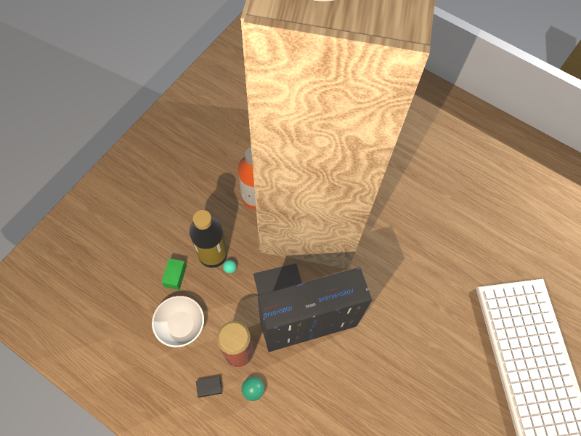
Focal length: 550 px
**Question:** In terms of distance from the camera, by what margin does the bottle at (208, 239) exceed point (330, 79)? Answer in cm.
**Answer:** About 38.2 cm.

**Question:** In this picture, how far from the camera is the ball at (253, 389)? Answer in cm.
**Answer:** Roughly 93.7 cm from the viewpoint.

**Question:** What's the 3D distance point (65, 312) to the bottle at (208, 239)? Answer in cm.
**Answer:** I get 31.7 cm.

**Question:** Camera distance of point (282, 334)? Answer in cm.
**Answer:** That's 89.7 cm.

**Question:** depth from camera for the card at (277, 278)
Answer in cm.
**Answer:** 105.7 cm or so.

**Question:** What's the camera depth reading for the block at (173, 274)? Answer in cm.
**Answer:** 102.6 cm or so.

